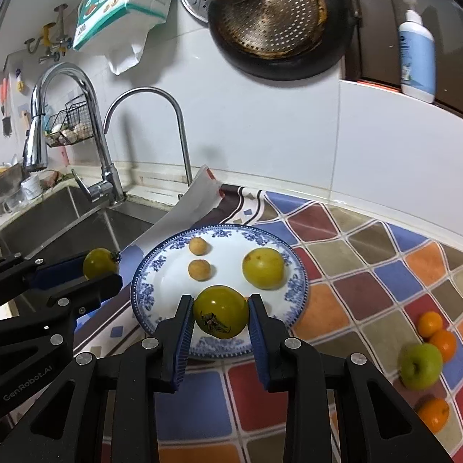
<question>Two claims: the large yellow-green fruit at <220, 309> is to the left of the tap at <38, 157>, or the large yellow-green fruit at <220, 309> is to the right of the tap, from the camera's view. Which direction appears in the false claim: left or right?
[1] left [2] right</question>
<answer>[1]</answer>
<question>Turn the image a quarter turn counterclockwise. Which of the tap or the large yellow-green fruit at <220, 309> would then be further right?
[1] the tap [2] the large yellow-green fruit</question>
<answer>[2]</answer>
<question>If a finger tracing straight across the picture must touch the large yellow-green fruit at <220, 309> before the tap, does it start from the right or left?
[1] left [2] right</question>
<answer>[2]</answer>
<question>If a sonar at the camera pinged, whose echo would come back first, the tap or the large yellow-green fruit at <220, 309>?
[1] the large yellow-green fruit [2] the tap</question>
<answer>[1]</answer>
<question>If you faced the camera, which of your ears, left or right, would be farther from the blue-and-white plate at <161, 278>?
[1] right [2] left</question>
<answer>[2]</answer>
